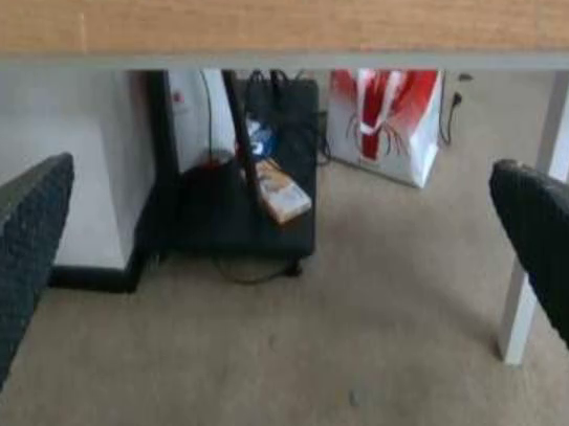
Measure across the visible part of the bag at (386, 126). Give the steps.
Real size ≈ 29.4 cm
Edge pixels: (327, 123), (438, 129)
Size in pixels = √((438 − 327)² + (129 − 123)²) = 111 px
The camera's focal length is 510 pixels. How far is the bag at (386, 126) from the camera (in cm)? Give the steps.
Distance from the camera = focal length × real size ÷ size in pixels = 510 × 29.4 ÷ 111 = 135.1 cm
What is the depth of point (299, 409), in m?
0.912
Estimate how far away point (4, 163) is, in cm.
106.3
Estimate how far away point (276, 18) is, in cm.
17.1
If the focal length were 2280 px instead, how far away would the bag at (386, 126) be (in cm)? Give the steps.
Distance from the camera = focal length × real size ÷ size in pixels = 2280 × 29.4 ÷ 111 = 603.9 cm
